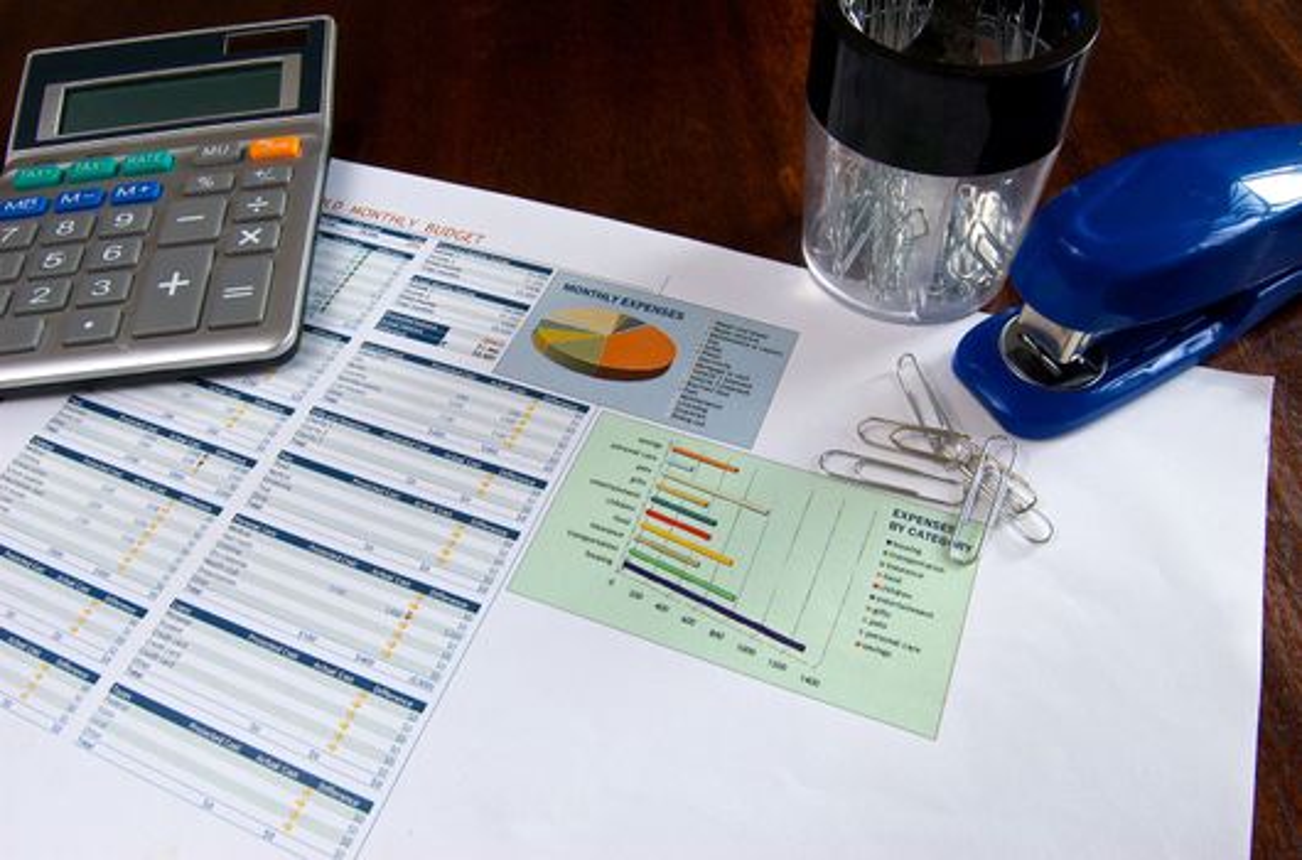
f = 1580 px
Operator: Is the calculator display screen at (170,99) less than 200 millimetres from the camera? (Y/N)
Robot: N.
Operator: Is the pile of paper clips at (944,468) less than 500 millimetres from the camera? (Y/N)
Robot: Y.
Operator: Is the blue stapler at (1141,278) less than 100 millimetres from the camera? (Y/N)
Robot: N.
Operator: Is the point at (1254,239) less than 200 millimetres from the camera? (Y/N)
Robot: N.
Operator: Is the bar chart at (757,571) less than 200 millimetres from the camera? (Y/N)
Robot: N.
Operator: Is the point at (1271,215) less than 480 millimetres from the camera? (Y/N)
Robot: Y.
